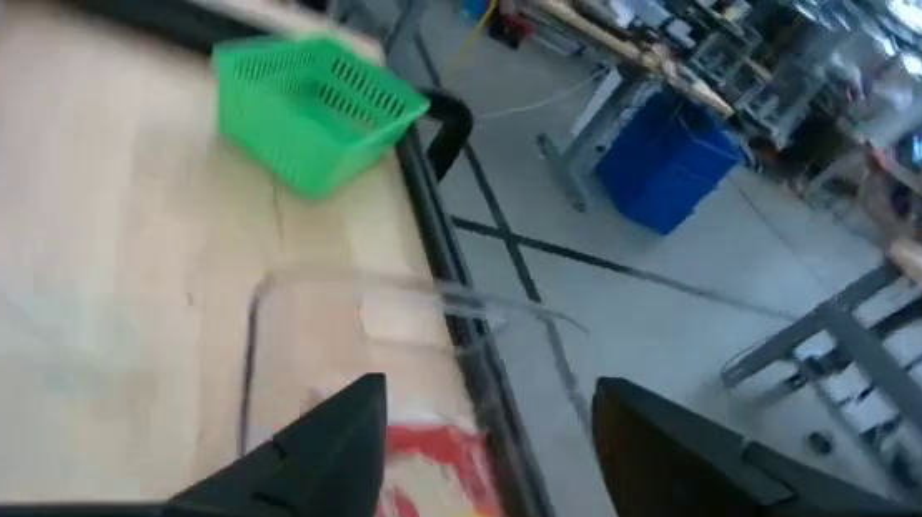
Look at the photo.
Should you shift left or right to be lined up with the red food packet at <431, 487>? left
In the wrist-mounted camera's picture, how far above or below the tool's aim does the red food packet at <431, 487> appear? Use inches. Use signs: + is up. -4.9
how far till the fingertips are even with the red food packet at <431, 487>
Use inches. 4.7
